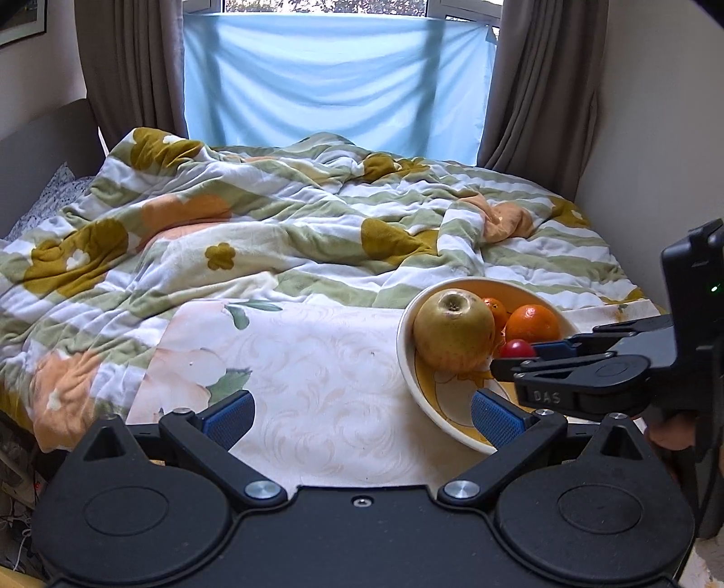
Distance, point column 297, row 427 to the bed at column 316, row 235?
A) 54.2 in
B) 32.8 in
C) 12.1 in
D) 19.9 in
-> D
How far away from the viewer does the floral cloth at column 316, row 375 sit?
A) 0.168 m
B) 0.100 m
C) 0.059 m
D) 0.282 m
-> D
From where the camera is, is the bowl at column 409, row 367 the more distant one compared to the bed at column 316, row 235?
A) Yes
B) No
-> B
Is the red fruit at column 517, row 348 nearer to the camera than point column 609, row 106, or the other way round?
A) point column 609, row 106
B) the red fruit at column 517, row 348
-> B
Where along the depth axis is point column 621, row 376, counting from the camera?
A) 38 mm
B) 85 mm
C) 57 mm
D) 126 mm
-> D
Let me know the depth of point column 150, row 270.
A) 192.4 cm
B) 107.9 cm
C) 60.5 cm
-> C
